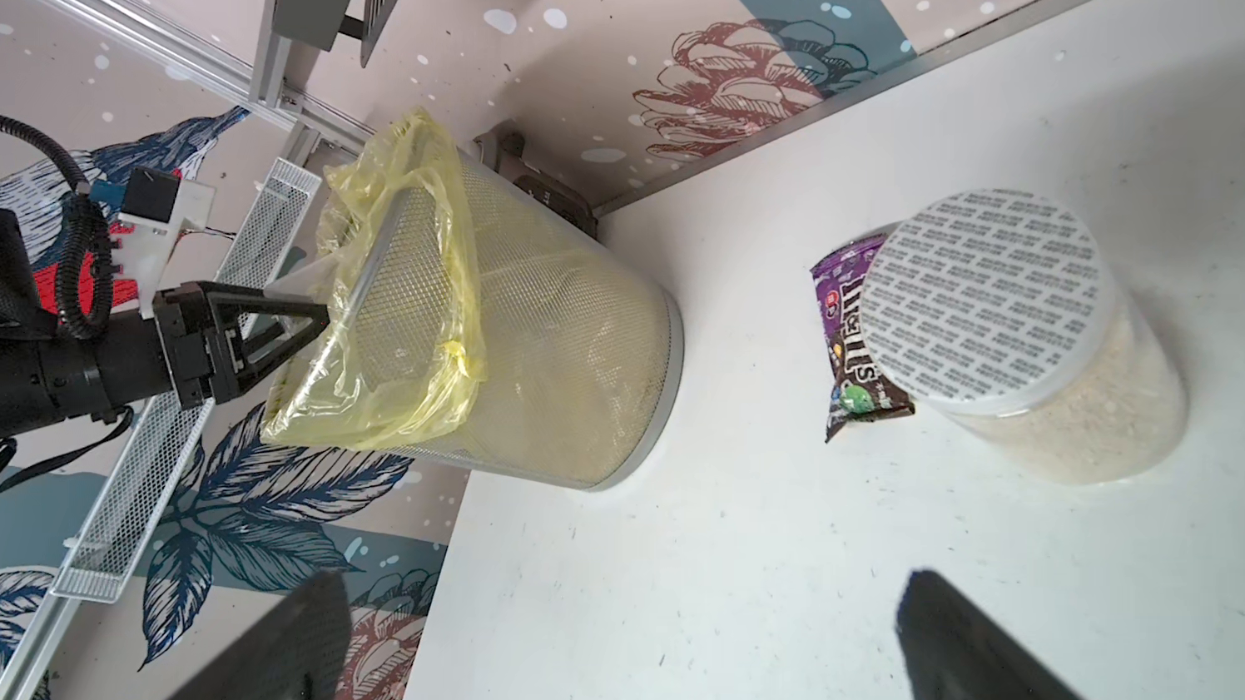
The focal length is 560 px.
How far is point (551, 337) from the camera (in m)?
0.44
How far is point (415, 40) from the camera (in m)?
0.62
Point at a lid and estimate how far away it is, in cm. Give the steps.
Location: (990, 288)
Edge pixels: (935, 203), (1035, 404)
Size in the image = √((1035 − 935)² + (404 − 203)²) = 225 px
True size ≈ 8.4 cm
Distance from the camera = focal length × true size / size in the image = 560 × 8.4 / 225 = 20.9 cm
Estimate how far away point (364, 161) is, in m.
0.49
